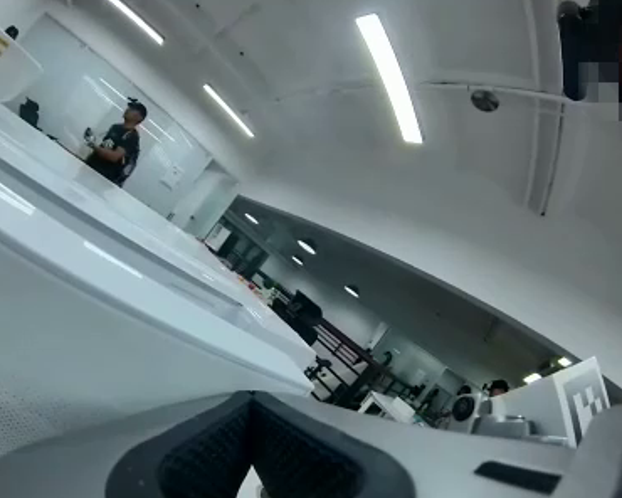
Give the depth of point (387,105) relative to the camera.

~320.1 centimeters

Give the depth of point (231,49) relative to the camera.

~368.2 centimeters

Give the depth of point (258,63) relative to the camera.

~382.9 centimeters

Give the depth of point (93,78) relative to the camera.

~299.6 centimeters

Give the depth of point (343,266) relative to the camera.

~600.2 centimeters

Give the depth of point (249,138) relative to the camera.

~534.6 centimeters

